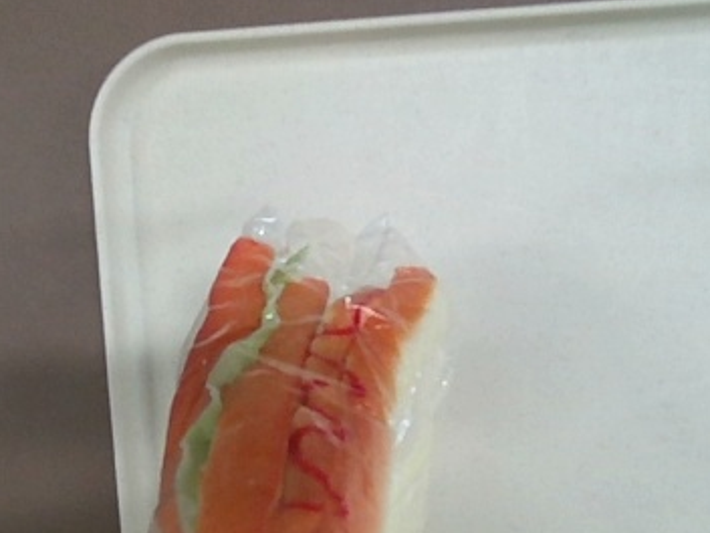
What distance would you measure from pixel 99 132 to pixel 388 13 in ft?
0.346

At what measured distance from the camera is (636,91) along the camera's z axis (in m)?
0.264

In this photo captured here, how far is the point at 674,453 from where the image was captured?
10.48 inches

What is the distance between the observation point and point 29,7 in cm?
27.5

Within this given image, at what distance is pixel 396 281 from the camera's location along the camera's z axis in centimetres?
18.6

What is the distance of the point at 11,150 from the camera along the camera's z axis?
0.277 meters

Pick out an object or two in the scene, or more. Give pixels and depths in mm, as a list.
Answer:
- sandwich (293, 453): 127 mm

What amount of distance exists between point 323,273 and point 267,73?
105 millimetres

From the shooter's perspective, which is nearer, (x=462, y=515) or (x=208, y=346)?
(x=208, y=346)

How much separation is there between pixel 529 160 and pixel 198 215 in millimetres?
114

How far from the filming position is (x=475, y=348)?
268mm

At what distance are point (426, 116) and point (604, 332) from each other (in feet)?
0.310

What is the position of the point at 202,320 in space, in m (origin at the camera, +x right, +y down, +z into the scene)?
(-0.034, 0.012, 0.174)

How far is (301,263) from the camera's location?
7.59 inches

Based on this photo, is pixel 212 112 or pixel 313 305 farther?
pixel 212 112

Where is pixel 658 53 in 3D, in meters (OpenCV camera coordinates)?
(0.100, -0.070, 0.263)

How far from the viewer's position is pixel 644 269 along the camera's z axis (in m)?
0.265
